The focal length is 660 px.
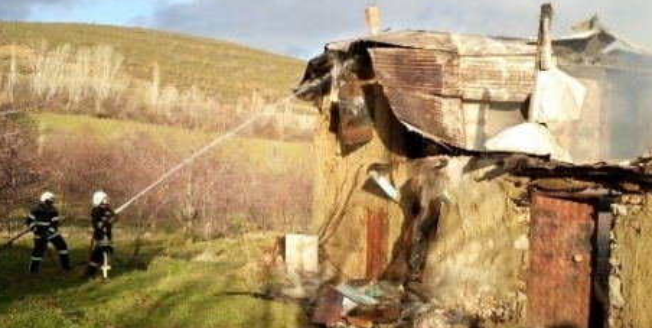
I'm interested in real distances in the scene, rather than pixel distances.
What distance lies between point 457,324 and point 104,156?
87.8 feet

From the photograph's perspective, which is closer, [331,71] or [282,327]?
[282,327]

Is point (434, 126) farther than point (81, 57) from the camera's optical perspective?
No

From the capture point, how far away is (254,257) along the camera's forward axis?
52.7 feet

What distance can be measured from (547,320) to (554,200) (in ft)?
6.10

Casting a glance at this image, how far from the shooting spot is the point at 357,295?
1189cm

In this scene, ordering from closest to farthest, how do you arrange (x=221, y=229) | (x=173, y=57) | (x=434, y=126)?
(x=434, y=126), (x=221, y=229), (x=173, y=57)

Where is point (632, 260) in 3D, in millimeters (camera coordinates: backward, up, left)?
(-9097, -1305, -4120)

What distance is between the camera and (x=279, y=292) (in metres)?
13.3

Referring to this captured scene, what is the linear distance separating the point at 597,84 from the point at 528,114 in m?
4.14

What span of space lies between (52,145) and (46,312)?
25.8 meters

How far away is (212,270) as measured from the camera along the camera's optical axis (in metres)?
15.7

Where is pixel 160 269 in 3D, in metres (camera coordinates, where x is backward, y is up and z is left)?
(-15.54, -2.54, 3.98)

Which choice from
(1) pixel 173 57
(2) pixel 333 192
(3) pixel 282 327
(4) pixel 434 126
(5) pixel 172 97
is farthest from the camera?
(1) pixel 173 57

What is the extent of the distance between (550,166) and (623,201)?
3.85 ft

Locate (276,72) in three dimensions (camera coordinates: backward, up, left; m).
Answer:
(-72.86, 10.10, 5.55)

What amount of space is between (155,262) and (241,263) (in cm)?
268

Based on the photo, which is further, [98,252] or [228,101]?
[228,101]

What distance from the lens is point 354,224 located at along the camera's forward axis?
14.7 m

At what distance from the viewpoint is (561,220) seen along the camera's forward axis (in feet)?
34.0

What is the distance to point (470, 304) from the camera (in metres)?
11.3

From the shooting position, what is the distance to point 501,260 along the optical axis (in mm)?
11057

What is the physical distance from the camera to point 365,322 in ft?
35.8
